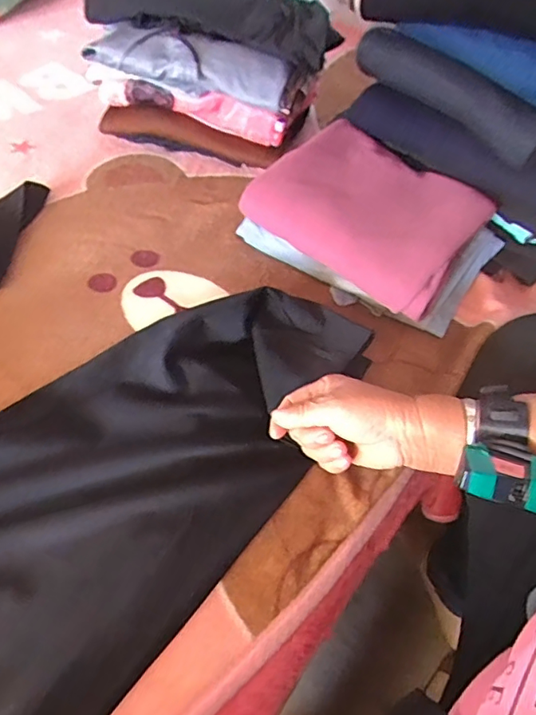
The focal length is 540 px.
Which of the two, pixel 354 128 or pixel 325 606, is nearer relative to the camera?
pixel 325 606

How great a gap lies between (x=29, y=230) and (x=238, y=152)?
285mm

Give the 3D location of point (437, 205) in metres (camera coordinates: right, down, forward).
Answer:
(0.174, -0.156, 0.552)

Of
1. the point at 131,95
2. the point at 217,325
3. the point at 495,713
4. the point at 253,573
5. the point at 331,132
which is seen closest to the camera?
the point at 495,713

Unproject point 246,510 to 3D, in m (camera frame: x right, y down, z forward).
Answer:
(-0.017, 0.125, 0.441)

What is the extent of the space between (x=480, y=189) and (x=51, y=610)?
0.563 m

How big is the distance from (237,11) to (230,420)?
50.8 cm

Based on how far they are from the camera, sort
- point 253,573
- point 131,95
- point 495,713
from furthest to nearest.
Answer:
point 131,95
point 253,573
point 495,713

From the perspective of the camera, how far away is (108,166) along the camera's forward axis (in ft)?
2.423

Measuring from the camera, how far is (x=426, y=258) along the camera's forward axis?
531mm

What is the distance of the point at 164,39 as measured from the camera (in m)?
0.660

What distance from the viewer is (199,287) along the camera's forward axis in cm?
59.8

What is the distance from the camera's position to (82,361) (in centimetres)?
53.4

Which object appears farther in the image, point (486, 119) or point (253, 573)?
point (486, 119)

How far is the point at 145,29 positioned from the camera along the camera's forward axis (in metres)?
0.660

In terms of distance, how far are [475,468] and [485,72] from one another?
0.381 meters

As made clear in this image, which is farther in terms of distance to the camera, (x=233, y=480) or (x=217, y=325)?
(x=217, y=325)

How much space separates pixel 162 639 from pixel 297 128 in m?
0.677

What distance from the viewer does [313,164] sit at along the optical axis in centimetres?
58.8

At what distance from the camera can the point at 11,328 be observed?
55.7 centimetres

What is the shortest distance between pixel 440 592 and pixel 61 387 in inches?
21.41

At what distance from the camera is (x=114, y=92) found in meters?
0.712

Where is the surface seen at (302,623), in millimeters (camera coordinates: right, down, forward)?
(30, 226, 457)
